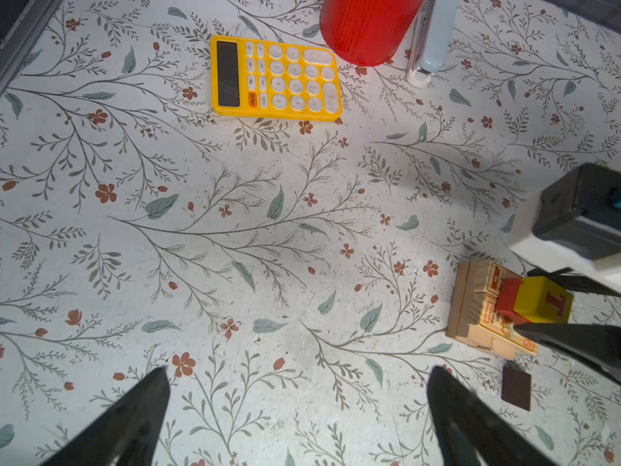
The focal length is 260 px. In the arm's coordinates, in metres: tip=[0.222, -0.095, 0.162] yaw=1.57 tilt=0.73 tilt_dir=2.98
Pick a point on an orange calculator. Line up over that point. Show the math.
Orange calculator: at (274, 78)
Going straight down, the gripper lands at: (269, 336)
Offset right in the picture ≈ -0.001 m
Offset up in the picture ≈ 0.246 m
Picture right, in the arm's axes = (cos(yaw), sin(yaw)) = (cos(1.57), sin(1.57)) = (0.001, 1.000)
Picture up, in the arm's axes = (-sin(yaw), cos(yaw)) = (-1.000, 0.001)
Move = offset right · picture right + offset up · picture up = -0.001 · (0.001, 1.000) + 0.246 · (-1.000, 0.001) = (-0.246, -0.001) m
Target = tip + move = (0.222, -0.095) + (-0.246, -0.001) = (-0.024, -0.096) m
Length of the move = √((-0.246)² + (-0.001)²) = 0.246 m
Lined up already (within 0.02 m)? 0.246 ≥ 0.02, so no
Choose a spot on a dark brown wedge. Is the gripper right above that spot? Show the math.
Dark brown wedge: at (515, 387)
Going straight down, the gripper lands at: (269, 336)
Offset right in the picture ≈ 0.239 m
Offset up in the picture ≈ -0.048 m
Picture right, in the arm's axes = (cos(yaw), sin(yaw)) = (cos(1.57), sin(1.57)) = (0.001, 1.000)
Picture up, in the arm's axes = (-sin(yaw), cos(yaw)) = (-1.000, 0.001)
Move = offset right · picture right + offset up · picture up = 0.239 · (0.001, 1.000) + (-0.048) · (-1.000, 0.001) = (0.048, 0.239) m
Target = tip + move = (0.222, -0.095) + (0.048, 0.239) = (0.270, 0.144) m
Length of the move = √(0.048² + 0.239²) = 0.244 m
Lined up (within 0.02 m)? 0.244 ≥ 0.02, so no
